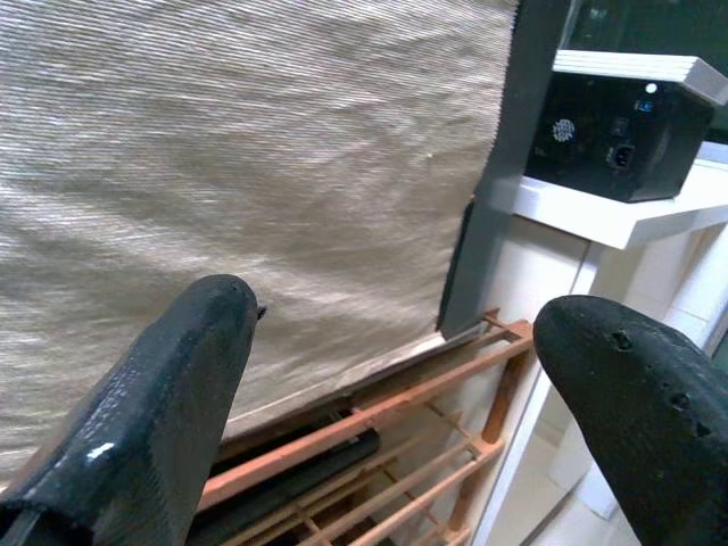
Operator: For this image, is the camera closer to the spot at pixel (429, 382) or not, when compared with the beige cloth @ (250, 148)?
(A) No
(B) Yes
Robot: A
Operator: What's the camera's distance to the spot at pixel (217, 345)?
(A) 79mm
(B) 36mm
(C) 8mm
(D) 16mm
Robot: A
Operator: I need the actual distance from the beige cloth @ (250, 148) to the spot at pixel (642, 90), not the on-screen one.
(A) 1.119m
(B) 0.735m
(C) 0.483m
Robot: C
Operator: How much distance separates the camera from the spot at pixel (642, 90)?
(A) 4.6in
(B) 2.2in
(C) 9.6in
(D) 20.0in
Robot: D
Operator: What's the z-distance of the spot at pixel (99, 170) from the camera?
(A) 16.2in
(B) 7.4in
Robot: B
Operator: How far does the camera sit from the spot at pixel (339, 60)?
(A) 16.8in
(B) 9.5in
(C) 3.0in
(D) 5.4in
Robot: B
